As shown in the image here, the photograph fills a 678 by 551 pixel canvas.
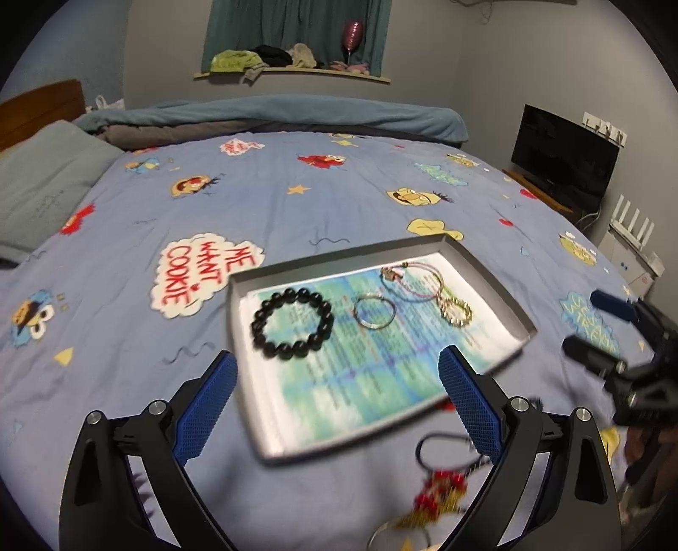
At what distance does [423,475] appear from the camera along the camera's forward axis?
0.503ft

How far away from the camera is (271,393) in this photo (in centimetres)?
20.2

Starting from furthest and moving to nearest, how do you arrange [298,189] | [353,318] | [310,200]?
[298,189] → [310,200] → [353,318]

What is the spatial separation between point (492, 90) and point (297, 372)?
231.9 centimetres

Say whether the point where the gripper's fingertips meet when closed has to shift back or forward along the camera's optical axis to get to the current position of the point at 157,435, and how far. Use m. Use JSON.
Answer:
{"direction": "back", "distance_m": 0.079}

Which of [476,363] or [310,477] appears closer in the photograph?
[310,477]

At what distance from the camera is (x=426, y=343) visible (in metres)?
0.25

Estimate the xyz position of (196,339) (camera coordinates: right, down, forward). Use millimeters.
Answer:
(-141, 59, 228)

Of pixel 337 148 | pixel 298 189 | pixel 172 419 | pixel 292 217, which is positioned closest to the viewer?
pixel 172 419

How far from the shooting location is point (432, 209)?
1.595 ft

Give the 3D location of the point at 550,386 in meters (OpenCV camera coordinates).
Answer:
(0.238, 0.120, 0.202)

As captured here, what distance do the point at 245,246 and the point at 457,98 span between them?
252.0 cm

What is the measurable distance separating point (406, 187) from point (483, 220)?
0.631 ft

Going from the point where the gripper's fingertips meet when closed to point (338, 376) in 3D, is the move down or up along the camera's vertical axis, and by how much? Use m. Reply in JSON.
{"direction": "down", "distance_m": 0.051}

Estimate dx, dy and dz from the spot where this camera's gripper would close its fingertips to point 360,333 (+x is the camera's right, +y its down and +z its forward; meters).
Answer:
(0.022, 0.019, 0.126)

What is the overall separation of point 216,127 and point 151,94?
1.43m

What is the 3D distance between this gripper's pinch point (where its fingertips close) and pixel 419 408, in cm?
9.3

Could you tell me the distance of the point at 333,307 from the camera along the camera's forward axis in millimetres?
280

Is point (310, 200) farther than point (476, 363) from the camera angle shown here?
Yes

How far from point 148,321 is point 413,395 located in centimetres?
28.4

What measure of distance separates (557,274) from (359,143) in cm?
75.9

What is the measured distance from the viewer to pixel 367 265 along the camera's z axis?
12.77 inches

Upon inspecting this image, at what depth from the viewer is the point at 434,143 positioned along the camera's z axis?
1.02 m

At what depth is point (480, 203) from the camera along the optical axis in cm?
54.8

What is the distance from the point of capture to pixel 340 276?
0.31 metres

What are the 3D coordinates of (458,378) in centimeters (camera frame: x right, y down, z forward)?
(4.6, 3.8, 8.8)

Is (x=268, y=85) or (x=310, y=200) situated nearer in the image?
(x=310, y=200)
